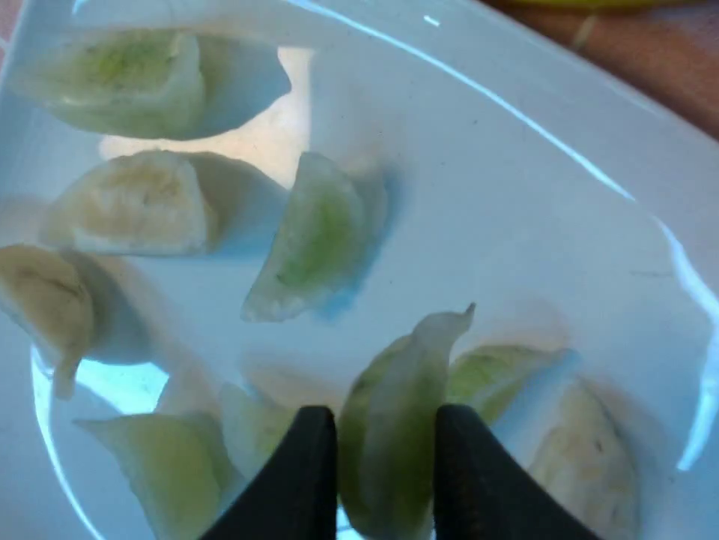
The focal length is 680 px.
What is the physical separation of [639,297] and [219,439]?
13.0cm

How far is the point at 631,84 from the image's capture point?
172mm

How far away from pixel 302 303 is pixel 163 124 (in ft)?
0.22

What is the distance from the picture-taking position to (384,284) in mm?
193

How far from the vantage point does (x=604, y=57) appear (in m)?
0.17

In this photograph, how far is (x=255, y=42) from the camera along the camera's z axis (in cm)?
19.5

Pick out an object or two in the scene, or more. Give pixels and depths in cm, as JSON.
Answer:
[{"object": "pale green dumpling", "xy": [403, 376], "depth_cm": 11.6}]

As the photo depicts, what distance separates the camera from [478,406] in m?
0.18

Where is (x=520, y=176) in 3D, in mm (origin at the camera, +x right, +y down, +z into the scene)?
(42, -24, 178)

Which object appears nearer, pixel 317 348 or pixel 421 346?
pixel 421 346

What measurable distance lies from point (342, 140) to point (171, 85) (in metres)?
0.05

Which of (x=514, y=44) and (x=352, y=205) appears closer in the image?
(x=514, y=44)

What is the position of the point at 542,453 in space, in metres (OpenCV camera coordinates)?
(0.049, 0.049, 0.180)

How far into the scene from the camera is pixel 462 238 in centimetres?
18.5

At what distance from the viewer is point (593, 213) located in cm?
17.3

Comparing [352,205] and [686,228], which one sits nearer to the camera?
[686,228]

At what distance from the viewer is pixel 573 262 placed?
0.18 metres

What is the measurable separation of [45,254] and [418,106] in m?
0.13
